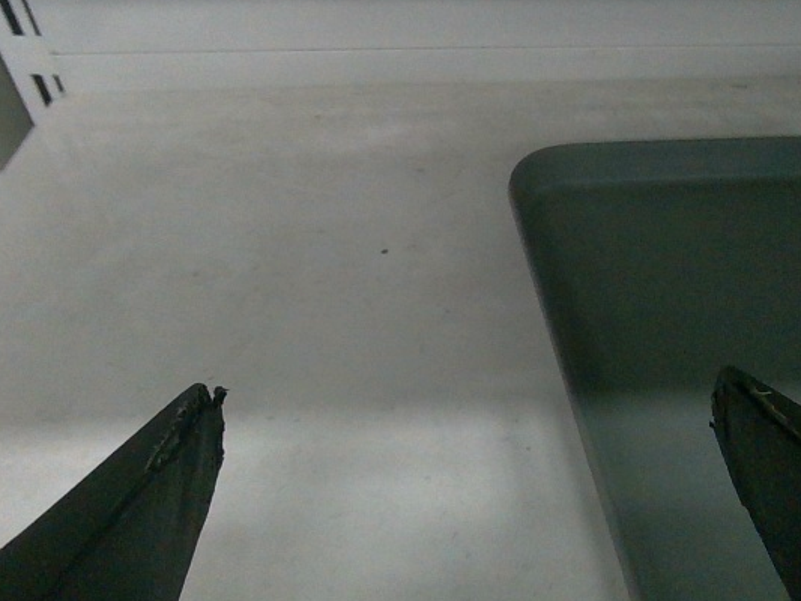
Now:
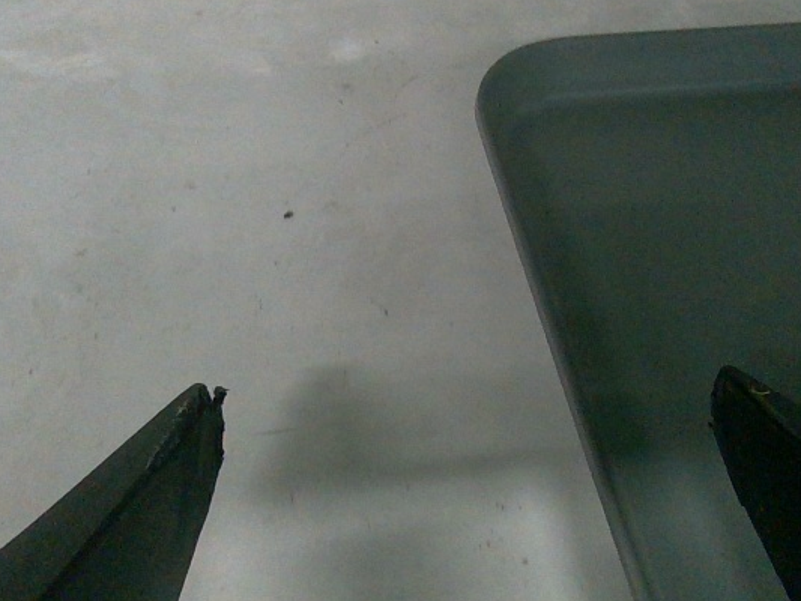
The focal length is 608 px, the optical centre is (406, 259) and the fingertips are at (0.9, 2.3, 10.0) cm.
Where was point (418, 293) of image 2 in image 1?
[469, 302]
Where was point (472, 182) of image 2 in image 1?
[505, 236]
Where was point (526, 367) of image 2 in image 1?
[537, 347]
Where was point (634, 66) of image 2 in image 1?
[624, 163]
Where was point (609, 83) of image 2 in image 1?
[603, 174]
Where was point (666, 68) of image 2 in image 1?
[643, 166]
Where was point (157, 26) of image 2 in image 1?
[290, 124]
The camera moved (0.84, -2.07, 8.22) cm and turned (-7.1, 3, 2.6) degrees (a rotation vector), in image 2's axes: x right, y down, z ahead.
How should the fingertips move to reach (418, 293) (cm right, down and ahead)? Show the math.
Match in image 1: (469, 302)
Lens distortion: small
With the camera's turn undone = (469, 302) rotated by (7.1, -3, -2.6) degrees = (437, 224)
Shift in y = 224 - 293 = -69 px
Pixels from centre = 224 - 259 = -35 px
Depth = (focal length × move down - pixels from centre × move ahead) / shift = (608 × (-2.07) - (-35) × 8.22) / (-69) = (-1258.56 - (-287.7)) / (-69) = -970.86 / (-69) = 14.1 cm
Right of the camera = (x - centre x) × depth / focal length = (418 - 406) × 14.1 / 608 = 0.3 cm
Down from the camera = (y - centre y) × depth / focal length = (293 - 259) × 14.1 / 608 = 0.8 cm
Offset = (right, down, depth) - fingertips = (0.3, 0.8, 14.1) - (0.9, 2.3, 10.0) = (-0.6, -1.5, 4.1) cm
Would the fingertips close on that exact spot? no
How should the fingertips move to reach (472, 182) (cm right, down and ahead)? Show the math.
Match in image 1: (505, 236)
Lens distortion: small
With the camera's turn undone = (505, 236) rotated by (7.1, -3, -2.6) degrees = (471, 156)
Shift in y = 156 - 182 = -26 px
Pixels from centre = 156 - 259 = -103 px
Depth = (focal length × move down - pixels from centre × move ahead) / shift = (608 × (-2.07) - (-103) × 8.22) / (-26) = (-1258.56 - (-846.66)) / (-26) = -411.9 / (-26) = 15.8 cm
Right of the camera = (x - centre x) × depth / focal length = (472 - 406) × 15.8 / 608 = 1.7 cm
Down from the camera = (y - centre y) × depth / focal length = (182 - 259) × 15.8 / 608 = -2.0 cm
Offset = (right, down, depth) - fingertips = (1.7, -2.0, 15.8) - (0.9, 2.3, 10.0) = (0.8, -4.3, 5.8) cm
Would the fingertips close on that exact spot? no
